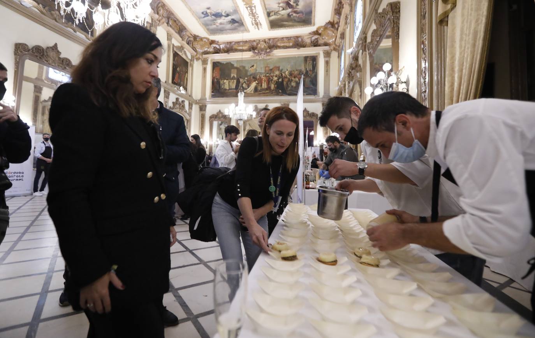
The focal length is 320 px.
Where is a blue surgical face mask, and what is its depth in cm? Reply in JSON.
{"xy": [405, 151], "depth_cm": 116.0}
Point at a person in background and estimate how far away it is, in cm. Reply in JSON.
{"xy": [172, 163], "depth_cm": 198.9}
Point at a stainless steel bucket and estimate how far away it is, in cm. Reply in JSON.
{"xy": [331, 203], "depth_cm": 143.0}
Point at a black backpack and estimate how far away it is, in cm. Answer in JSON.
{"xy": [204, 200], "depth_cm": 173.0}
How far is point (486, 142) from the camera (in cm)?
81.9
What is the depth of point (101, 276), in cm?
91.9
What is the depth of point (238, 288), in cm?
74.7
